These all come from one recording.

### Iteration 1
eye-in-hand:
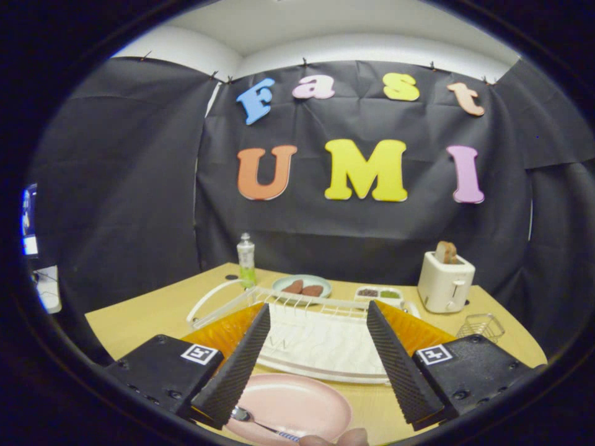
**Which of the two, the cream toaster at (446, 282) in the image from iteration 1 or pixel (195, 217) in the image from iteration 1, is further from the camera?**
pixel (195, 217) in the image from iteration 1


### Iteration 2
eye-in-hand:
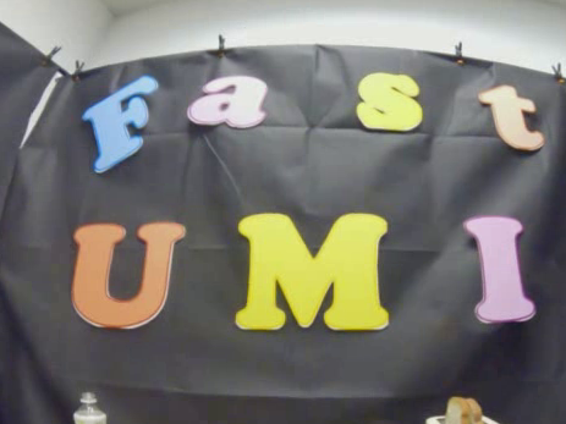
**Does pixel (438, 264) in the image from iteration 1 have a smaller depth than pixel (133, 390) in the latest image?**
Yes

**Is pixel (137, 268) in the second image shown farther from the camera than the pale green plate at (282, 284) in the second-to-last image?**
Yes

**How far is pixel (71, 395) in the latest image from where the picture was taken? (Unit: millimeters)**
718

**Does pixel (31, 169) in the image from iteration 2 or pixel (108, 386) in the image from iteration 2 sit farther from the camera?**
pixel (31, 169) in the image from iteration 2

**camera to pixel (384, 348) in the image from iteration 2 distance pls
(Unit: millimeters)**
717

